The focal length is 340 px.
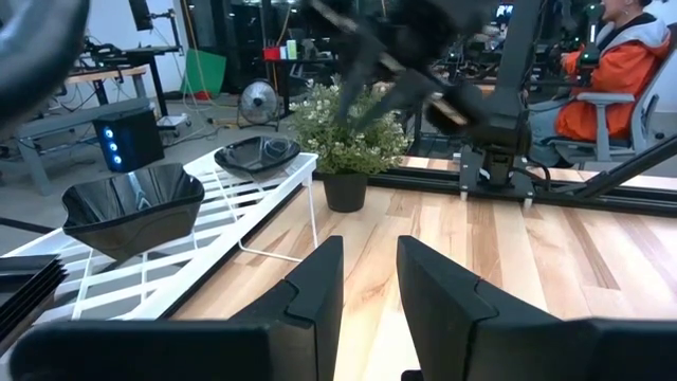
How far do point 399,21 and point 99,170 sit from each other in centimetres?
359.9

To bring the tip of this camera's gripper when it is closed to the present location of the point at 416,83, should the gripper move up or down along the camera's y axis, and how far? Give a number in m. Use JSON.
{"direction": "up", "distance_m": 0.118}

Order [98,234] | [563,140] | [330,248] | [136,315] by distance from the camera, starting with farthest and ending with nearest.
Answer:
[563,140] → [98,234] → [136,315] → [330,248]

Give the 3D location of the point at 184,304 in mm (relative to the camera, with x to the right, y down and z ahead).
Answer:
(-186, 131, 407)

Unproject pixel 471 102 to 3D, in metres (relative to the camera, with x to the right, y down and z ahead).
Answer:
(0.122, -0.086, 0.318)

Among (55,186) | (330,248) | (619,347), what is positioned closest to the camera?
(619,347)

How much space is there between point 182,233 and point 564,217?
566 millimetres

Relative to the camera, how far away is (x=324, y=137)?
502 mm

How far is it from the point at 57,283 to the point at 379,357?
26.5 centimetres

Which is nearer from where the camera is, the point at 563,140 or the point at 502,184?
the point at 502,184

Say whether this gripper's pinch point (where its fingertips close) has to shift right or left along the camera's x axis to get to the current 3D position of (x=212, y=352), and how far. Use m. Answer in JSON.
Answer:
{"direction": "left", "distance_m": 0.024}

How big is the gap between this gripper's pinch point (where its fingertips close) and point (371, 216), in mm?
476

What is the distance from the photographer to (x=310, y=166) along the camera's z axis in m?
0.387

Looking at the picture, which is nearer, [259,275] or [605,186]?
[259,275]

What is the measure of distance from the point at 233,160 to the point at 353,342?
0.222m

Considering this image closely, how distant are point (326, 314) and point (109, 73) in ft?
12.744

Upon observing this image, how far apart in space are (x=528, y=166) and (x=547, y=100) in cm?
174.0

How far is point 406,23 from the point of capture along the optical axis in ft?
0.917

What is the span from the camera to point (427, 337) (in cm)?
8.0

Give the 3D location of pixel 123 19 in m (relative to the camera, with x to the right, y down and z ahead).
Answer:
(-2.409, -1.936, 3.755)

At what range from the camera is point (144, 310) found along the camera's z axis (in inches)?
7.52

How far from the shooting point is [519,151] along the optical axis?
0.586 metres

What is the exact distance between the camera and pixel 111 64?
11.267 feet

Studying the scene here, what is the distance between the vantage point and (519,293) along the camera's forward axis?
1.321 feet

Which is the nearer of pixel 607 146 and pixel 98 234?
pixel 98 234

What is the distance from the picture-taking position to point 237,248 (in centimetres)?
51.0

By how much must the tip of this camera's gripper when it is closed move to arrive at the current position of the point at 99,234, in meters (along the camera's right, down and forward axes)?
(-0.159, 0.006, 0.101)
